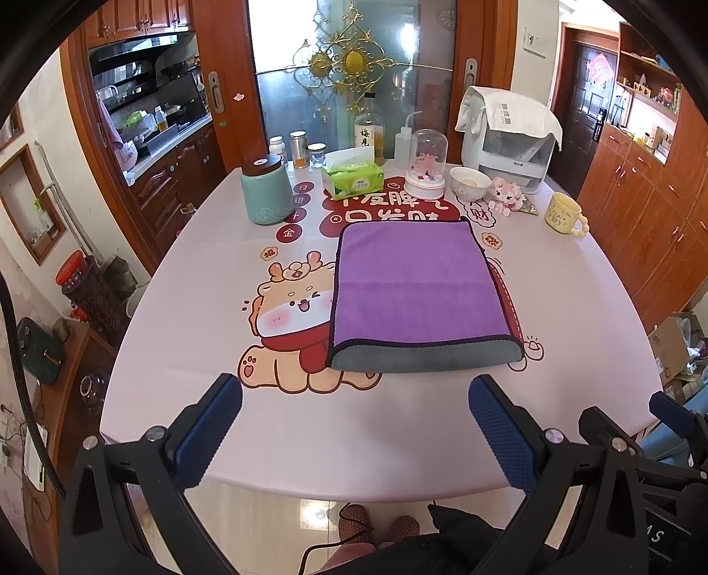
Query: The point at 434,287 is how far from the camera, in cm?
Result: 45.3 centimetres
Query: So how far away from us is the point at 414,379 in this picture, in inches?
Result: 14.1 inches
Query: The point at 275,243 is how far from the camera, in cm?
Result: 54.2 centimetres
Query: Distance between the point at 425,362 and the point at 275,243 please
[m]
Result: 0.378 metres
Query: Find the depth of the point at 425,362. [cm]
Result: 36.0 centimetres
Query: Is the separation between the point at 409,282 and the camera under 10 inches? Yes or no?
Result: no
